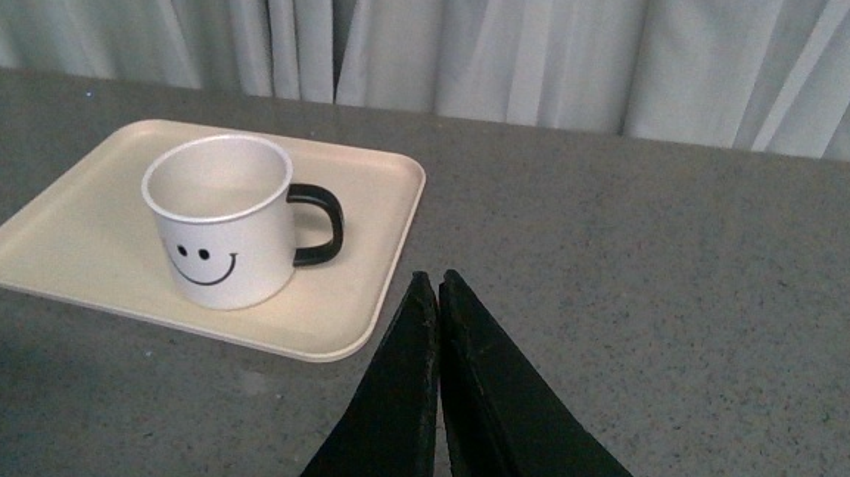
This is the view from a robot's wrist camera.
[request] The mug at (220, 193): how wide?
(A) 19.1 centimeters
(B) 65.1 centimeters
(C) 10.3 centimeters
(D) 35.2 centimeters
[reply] (C) 10.3 centimeters
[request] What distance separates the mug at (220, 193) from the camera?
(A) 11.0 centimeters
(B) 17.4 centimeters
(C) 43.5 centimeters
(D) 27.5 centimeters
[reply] (C) 43.5 centimeters
